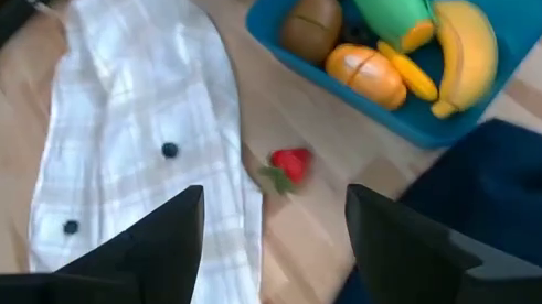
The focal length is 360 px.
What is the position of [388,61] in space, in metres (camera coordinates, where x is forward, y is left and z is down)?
(0.287, -0.091, -0.072)

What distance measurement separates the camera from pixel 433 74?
29.7 centimetres

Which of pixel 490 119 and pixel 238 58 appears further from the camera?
pixel 238 58

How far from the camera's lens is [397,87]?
285mm

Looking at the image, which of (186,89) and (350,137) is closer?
(350,137)

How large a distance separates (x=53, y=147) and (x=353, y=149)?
346mm

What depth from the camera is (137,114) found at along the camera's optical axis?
355 mm

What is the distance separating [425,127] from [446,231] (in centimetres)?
23.3

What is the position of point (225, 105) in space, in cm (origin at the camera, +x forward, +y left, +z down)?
(33.8, 4.3, -4.5)

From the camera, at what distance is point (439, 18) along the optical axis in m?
0.28

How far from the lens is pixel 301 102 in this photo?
331mm

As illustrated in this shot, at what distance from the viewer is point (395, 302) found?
3.19 inches

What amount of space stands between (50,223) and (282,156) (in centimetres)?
28.0

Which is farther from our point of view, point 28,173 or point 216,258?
point 28,173

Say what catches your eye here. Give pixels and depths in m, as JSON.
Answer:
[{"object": "banana", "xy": [469, 44], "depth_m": 0.265}]

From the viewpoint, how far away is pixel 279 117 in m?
0.33

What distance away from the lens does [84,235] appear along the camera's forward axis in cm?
36.7

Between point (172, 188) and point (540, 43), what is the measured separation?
12.58 inches
